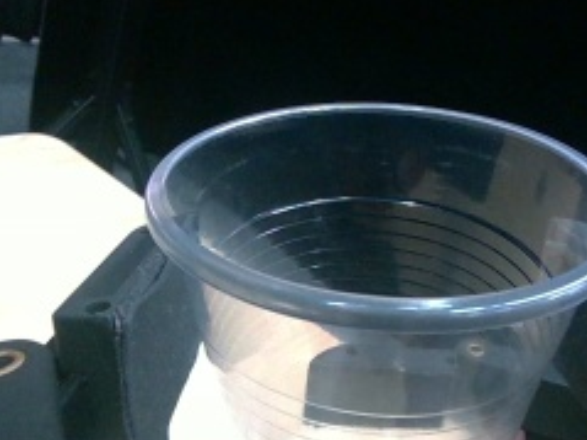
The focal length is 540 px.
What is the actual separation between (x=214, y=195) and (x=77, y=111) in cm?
143.1

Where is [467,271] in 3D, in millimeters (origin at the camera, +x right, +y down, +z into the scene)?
(42, 12, 126)

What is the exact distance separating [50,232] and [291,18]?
2.862ft

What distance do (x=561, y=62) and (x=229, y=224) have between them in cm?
97.1

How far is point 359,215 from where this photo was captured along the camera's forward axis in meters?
0.137

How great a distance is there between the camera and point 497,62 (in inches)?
37.72

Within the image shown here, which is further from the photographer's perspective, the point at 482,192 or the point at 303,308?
the point at 482,192

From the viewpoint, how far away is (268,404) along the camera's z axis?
77 millimetres

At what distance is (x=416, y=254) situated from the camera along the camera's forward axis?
137mm

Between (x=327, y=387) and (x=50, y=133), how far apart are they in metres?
1.503

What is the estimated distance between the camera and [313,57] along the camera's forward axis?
1.140m

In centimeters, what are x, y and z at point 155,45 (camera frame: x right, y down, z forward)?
(-33.7, -42.9, 134.7)

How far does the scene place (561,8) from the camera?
2.933ft

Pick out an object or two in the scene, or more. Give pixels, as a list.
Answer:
- clear plastic cup (391, 247)

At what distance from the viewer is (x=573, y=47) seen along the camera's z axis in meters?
0.893

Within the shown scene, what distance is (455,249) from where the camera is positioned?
0.127 metres

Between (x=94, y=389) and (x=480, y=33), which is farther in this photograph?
(x=480, y=33)

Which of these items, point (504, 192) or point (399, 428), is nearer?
point (399, 428)
